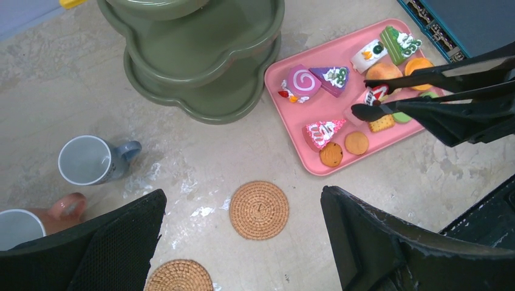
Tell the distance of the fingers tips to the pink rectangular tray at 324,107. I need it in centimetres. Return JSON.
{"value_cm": 36.6}
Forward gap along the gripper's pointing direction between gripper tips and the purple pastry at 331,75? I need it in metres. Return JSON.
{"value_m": 0.312}
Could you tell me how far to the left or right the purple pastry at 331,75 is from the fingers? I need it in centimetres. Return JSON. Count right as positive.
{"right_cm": 12.9}
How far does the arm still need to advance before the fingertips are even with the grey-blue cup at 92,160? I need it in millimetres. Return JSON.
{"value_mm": 175}
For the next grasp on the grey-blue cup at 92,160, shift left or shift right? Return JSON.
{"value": "left"}
